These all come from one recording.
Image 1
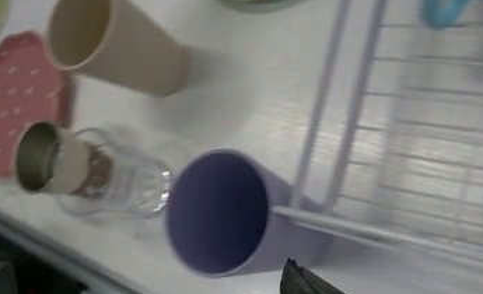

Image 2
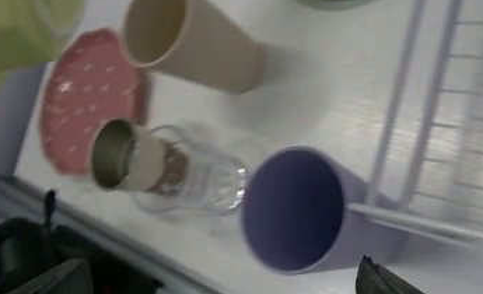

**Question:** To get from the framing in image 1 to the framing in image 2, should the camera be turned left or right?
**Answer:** Left.

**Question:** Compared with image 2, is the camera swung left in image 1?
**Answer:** No.

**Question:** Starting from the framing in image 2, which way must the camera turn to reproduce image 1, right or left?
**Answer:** Right.

